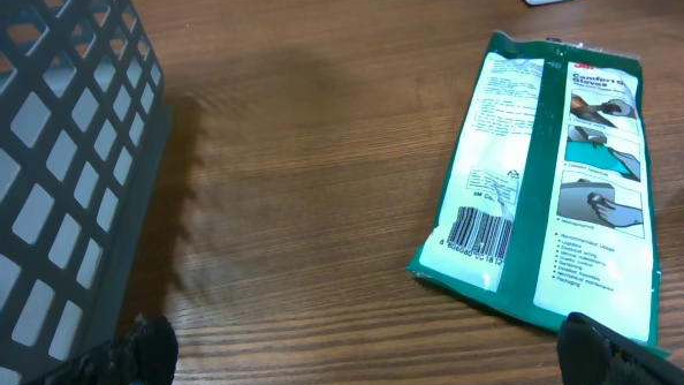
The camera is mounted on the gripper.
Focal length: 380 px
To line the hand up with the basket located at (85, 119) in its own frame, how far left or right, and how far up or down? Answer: 16.1 centimetres to the left; 2.2 centimetres up
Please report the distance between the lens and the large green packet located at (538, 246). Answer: approx. 22.7 centimetres
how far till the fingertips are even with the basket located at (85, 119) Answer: approx. 13.8 centimetres
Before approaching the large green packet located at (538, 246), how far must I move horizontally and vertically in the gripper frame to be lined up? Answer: 10.3 centimetres to the right; 5.1 centimetres down
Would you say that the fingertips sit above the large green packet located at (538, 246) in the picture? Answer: no
